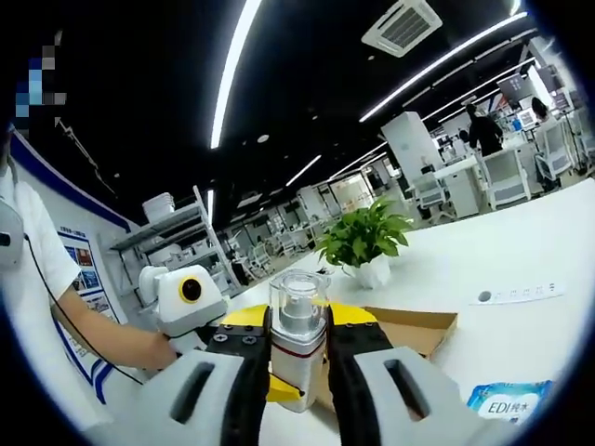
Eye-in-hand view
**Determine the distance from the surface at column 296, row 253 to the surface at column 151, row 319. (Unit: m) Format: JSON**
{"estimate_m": 4.70}

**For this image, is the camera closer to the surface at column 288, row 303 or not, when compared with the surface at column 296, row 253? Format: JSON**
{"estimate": true}

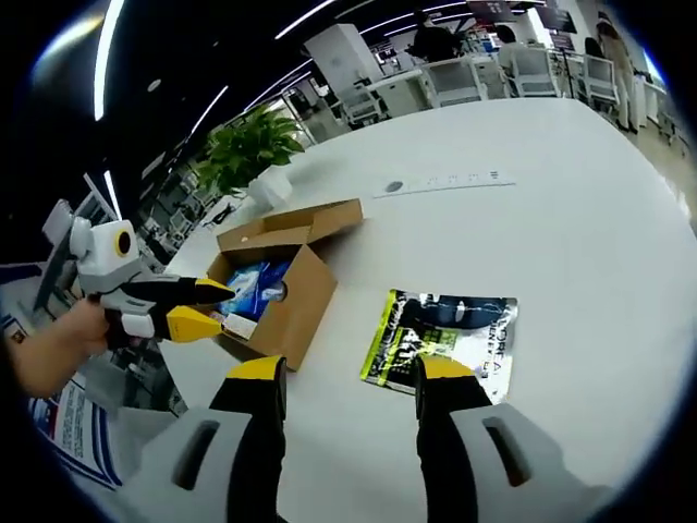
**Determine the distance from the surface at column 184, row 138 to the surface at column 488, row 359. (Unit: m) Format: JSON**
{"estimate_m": 6.89}

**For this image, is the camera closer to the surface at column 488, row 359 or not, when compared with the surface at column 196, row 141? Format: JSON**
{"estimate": true}

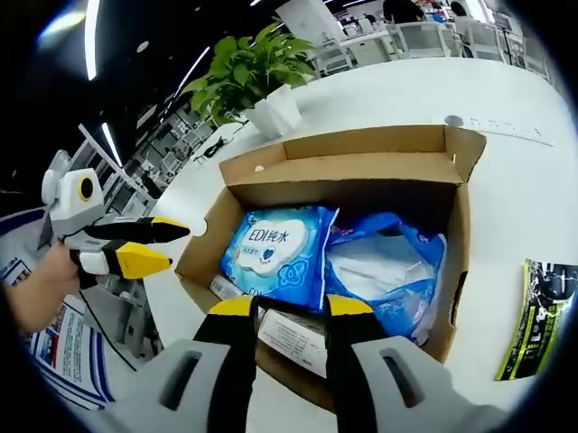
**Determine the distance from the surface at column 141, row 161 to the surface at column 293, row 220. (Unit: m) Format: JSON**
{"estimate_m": 6.56}

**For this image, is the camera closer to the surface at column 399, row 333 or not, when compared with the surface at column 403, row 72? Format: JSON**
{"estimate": true}

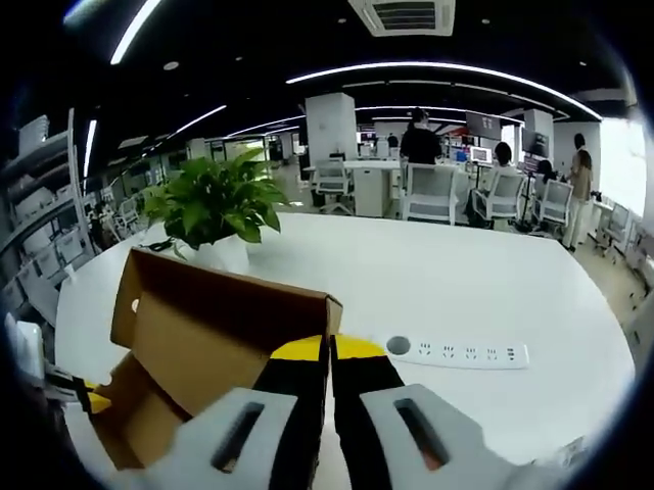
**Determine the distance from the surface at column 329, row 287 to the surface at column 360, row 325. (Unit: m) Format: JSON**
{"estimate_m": 0.14}

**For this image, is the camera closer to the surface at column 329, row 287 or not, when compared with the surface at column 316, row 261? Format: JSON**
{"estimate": true}

